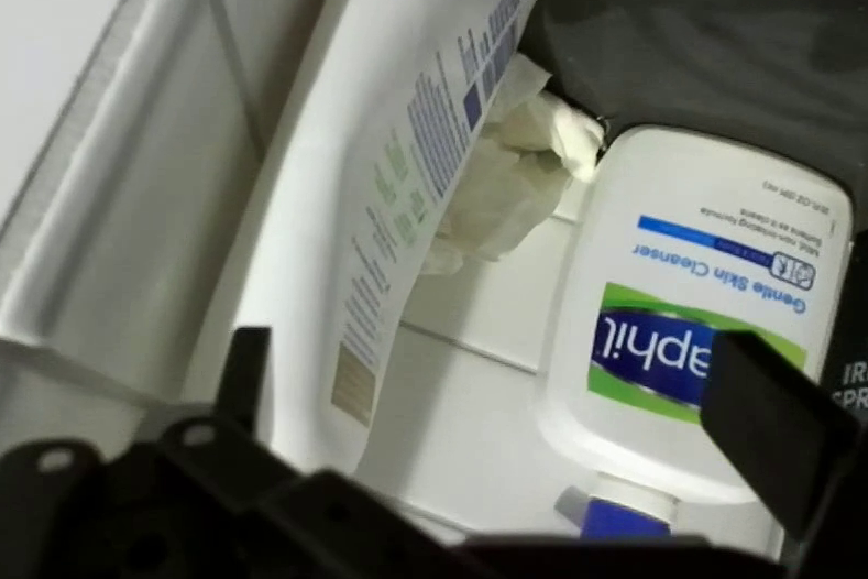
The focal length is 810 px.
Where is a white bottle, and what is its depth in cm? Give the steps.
Position in the image: (711, 250)
Endpoints: (647, 486), (742, 145)
Span in pixels = sqrt((742 - 647)**2 + (486 - 145)**2) = 354 px
Real span ~ 13.0 cm
Distance = focal length * real span / span in pixels = 810 * 13.0 / 354 = 29.7 cm
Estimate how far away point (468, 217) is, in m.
0.31
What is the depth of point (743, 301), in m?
0.29
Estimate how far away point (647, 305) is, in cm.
29.1
